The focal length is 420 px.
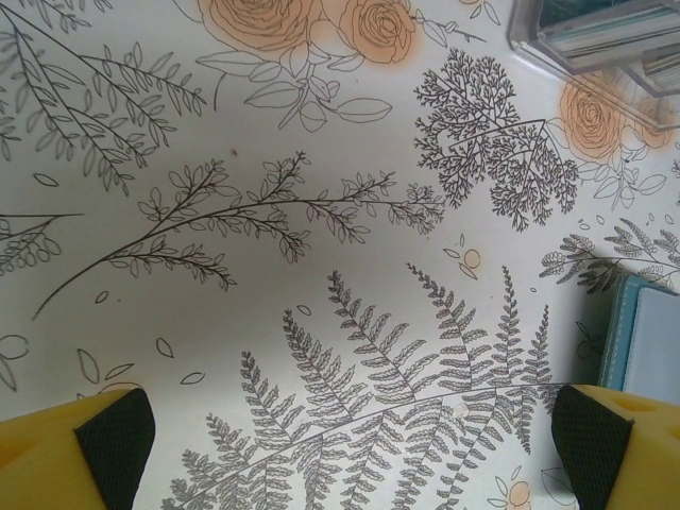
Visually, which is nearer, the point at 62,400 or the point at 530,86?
the point at 62,400

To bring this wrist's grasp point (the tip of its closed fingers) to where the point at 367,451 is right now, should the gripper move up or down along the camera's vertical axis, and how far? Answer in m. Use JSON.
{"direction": "down", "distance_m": 0.034}

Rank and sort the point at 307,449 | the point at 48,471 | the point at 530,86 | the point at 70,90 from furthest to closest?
the point at 530,86, the point at 307,449, the point at 70,90, the point at 48,471

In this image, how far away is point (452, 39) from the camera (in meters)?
0.154

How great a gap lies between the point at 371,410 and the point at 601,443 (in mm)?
80

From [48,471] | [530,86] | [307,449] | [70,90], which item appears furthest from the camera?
[530,86]

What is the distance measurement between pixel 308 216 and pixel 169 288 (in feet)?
0.156

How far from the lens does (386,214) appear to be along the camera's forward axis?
0.145 meters

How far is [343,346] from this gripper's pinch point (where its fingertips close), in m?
0.046

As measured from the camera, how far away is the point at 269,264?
0.130 metres

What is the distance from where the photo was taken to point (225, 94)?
12.5 cm

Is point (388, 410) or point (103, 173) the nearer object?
point (103, 173)

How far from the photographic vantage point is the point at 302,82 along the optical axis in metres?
0.133

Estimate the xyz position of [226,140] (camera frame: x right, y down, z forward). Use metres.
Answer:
(-0.035, -0.035, 0.125)

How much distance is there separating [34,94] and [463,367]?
16.1cm

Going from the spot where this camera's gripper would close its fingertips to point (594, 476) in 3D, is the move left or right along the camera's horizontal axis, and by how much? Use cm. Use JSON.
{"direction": "right", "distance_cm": 4.6}

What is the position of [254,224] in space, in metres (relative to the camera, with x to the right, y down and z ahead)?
(-0.028, -0.010, 0.128)

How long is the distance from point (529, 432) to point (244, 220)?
0.143m

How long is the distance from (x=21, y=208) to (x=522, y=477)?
19.9cm

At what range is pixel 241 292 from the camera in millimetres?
127

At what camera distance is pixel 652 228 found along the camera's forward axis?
0.644ft

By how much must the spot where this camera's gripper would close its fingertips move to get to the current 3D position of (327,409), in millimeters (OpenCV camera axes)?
(-7, 17, 44)

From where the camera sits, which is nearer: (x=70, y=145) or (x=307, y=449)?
(x=70, y=145)

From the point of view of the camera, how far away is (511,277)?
0.542 feet

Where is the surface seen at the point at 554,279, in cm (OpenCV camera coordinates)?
(8.9, 1.0, 17.4)

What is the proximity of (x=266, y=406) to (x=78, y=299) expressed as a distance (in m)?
0.063

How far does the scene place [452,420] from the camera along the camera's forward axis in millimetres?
156
